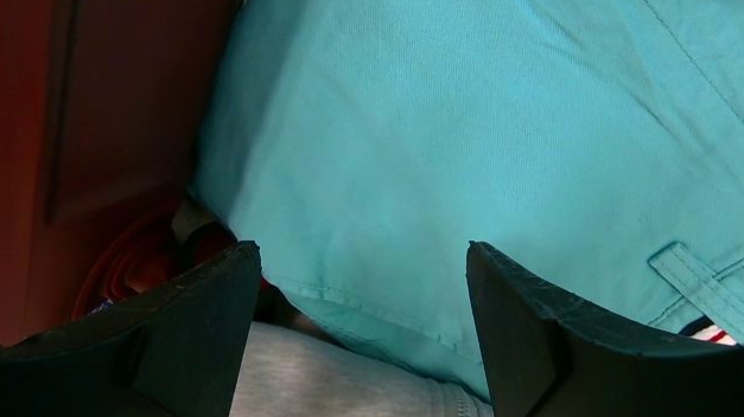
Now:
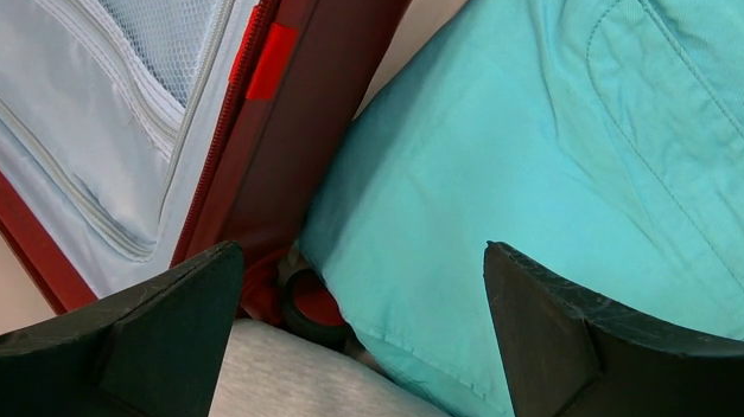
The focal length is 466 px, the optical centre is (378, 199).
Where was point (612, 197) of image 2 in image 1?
[609, 68]
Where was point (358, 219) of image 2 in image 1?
[265, 147]
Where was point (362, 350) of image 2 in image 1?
[296, 314]
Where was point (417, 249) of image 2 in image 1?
[349, 176]
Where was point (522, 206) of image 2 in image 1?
[488, 97]
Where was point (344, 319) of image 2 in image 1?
[268, 280]
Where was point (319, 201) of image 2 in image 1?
[209, 131]
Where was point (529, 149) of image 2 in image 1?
[492, 13]
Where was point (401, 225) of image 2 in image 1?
[325, 147]
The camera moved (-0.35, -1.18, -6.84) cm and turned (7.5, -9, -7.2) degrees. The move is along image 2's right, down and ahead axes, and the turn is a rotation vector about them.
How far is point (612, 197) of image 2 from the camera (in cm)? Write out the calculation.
Match in image 1: (609, 68)
Lens distortion: small
Corrected for the turn = (609, 68) rotated by (-7.5, 9, 7.2) degrees = (714, 159)
Parallax in x = 714 - 612 = 102 px
Pixels from centre = 714 - 378 = 336 px
Depth = (focal length * move right - pixels from centre * move ahead) / parallax = (466 * (-0.35) - 336 * (-6.84)) / 102 = (-163.1 - (-2298.24)) / 102 = 2135.14 / 102 = 20.9 cm
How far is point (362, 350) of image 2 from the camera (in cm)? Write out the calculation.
Match in image 1: (296, 314)
Lens distortion: small
Corrected for the turn = (296, 314) rotated by (-7.5, 9, 7.2) degrees = (350, 371)
Parallax in y = 371 - 350 = 21 px
Pixels from centre = 371 - 199 = 172 px
Depth = (focal length * move down - pixels from centre * move ahead) / parallax = (466 * (-1.18) - 172 * (-6.84)) / 21 = (-549.88 - (-1176.48)) / 21 = 626.6 / 21 = 29.8 cm
